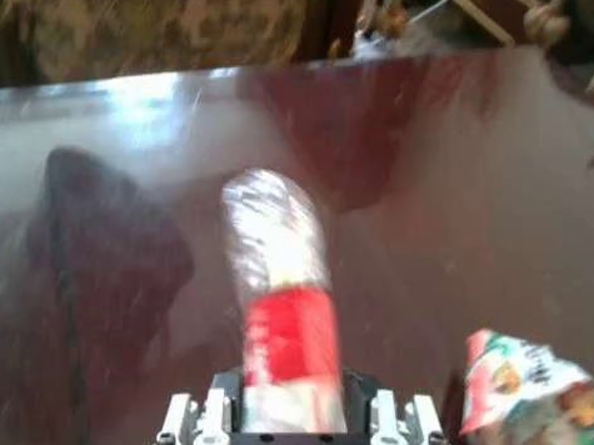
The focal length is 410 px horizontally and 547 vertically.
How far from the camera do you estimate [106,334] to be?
23.0cm

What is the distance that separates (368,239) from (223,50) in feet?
1.93

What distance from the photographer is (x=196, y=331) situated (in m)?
0.25

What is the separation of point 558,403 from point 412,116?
1.005 feet

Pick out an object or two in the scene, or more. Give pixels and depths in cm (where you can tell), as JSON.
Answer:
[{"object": "red label", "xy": [291, 338]}, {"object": "table", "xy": [13, 198], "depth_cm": 27.2}]

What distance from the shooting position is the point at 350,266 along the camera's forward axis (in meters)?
0.31

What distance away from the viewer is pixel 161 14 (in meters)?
0.72

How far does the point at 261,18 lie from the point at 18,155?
603 mm

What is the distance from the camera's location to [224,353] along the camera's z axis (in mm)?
242

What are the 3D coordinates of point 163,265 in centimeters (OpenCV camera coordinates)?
(-9.0, 2.2, 26.8)

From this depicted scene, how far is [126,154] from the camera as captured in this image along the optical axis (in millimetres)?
323

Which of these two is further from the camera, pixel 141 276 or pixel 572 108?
pixel 572 108

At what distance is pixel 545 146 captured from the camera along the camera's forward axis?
1.630 ft

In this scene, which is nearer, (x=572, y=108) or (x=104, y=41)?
(x=572, y=108)

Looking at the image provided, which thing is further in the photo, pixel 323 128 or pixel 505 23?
pixel 505 23

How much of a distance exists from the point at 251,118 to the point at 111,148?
0.13 metres

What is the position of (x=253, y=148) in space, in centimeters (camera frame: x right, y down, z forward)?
(-3.9, -4.9, 36.4)

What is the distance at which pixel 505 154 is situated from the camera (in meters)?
0.46
